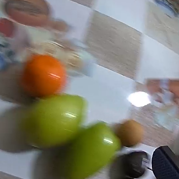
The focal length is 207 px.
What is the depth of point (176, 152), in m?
0.200
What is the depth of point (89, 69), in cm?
19.9
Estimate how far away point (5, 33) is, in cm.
18.8
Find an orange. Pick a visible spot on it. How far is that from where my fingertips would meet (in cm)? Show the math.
Where the fingertips would meet: pixel (64, 139), depth ≈ 13.1 cm
Orange: pixel (43, 75), depth ≈ 15.6 cm
Forward = object depth - fingertip depth = 15.6 - 13.1 = 2.5 cm
Right of the fingertips ≈ -1.6 cm
Down from the fingertips ≈ -4.3 cm
Straight-line distance = √(forward² + right² + down²) = √(2.5² + (-1.6)² + (-4.3)²) = 5.2 cm
